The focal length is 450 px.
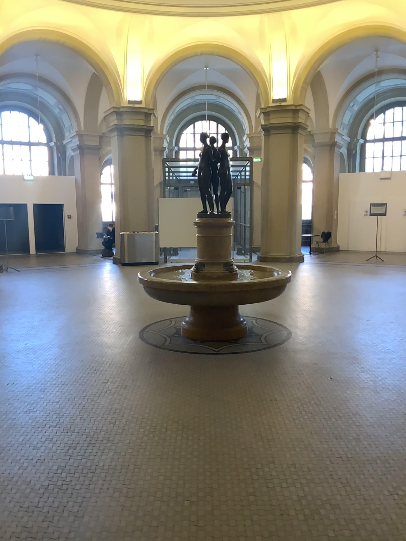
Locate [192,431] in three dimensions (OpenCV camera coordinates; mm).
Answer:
(-69, 1182, 3180)

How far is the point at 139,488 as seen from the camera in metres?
2.53

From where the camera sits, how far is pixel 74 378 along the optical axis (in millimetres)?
4195

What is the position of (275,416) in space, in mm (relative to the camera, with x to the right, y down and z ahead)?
(553, 1154, 3406)

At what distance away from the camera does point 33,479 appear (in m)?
2.61

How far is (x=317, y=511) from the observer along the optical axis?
2330 mm

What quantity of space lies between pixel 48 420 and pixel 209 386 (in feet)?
4.52

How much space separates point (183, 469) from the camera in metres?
2.71

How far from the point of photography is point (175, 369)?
442 cm

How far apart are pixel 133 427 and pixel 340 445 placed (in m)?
1.44

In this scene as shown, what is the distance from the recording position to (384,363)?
4.47 meters

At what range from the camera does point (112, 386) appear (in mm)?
3992

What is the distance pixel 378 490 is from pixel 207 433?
115 centimetres

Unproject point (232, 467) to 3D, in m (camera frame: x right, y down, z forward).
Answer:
(0.19, 1.23, 2.73)

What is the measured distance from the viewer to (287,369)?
14.4 feet
